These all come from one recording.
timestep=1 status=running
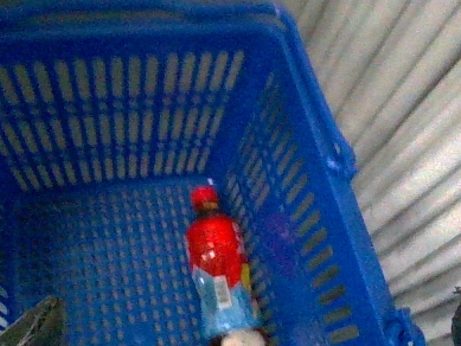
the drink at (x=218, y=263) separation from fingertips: 17 inches
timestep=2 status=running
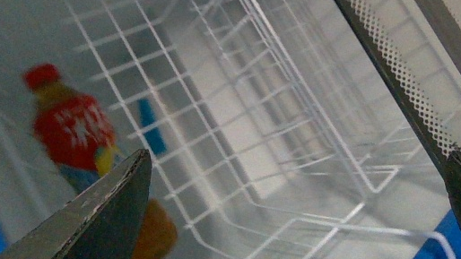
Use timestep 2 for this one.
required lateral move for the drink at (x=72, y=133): left
